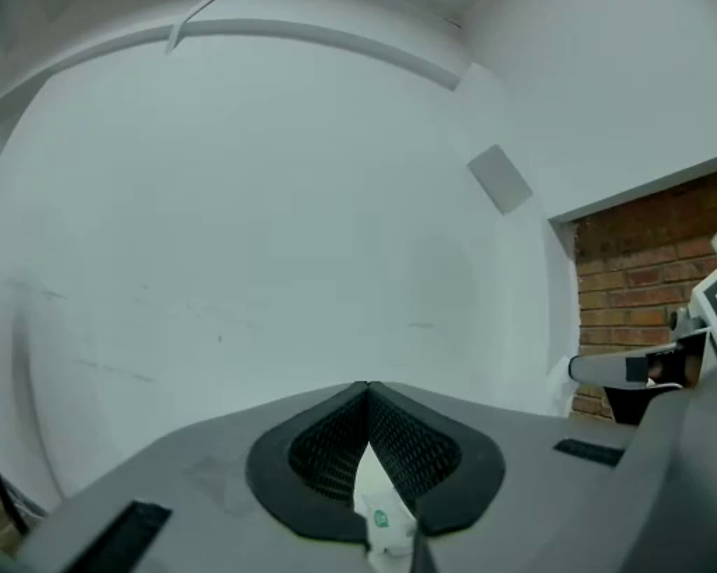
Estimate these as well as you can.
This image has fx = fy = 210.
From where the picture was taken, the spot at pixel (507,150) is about 522 mm away.
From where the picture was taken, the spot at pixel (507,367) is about 588 mm away.
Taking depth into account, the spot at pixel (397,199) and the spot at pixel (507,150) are 426 mm apart.
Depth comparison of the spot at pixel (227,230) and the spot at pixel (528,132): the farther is the spot at pixel (528,132).
